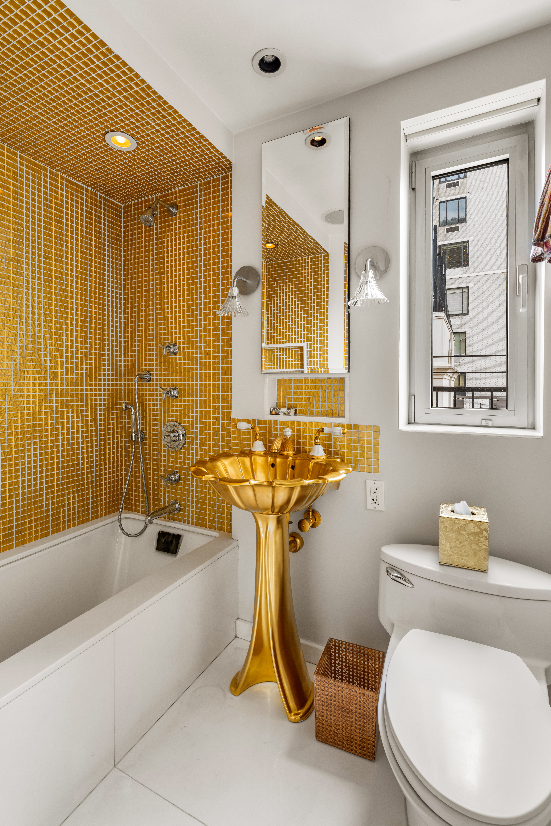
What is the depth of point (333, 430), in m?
1.357
